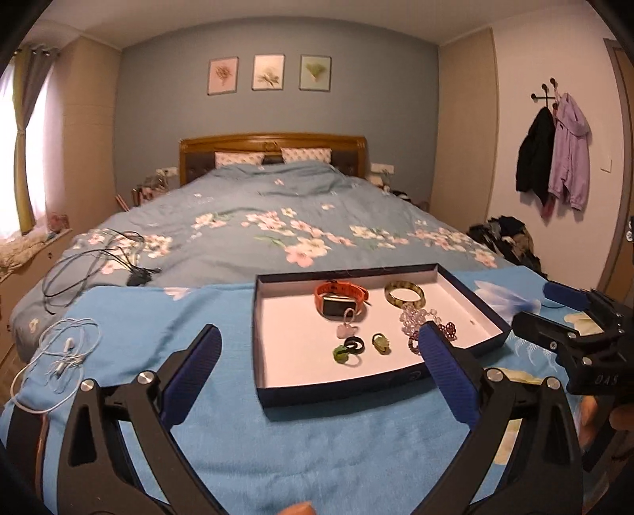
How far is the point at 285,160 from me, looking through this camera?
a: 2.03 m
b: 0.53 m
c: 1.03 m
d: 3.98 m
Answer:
a
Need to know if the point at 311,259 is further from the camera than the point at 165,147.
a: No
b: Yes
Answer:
a
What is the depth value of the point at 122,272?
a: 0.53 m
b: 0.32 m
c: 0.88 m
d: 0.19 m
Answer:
a
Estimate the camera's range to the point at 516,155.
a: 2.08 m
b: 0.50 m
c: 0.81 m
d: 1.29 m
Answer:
d
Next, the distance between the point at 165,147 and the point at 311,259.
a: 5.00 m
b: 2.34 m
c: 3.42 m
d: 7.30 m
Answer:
b
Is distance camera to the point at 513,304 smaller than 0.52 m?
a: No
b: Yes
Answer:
b
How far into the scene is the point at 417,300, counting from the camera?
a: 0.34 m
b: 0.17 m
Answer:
a
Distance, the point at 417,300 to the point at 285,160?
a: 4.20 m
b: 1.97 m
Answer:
b
